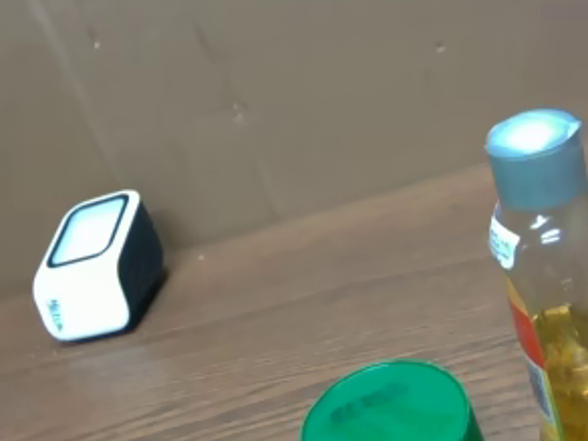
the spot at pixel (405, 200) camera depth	59.3 centimetres
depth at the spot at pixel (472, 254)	47.8 centimetres
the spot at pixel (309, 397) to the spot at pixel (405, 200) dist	24.8 centimetres
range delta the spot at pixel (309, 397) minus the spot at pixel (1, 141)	-26.7 centimetres
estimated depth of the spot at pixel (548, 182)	21.9 centimetres
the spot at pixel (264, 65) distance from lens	59.3 centimetres
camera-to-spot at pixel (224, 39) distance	58.8 centimetres
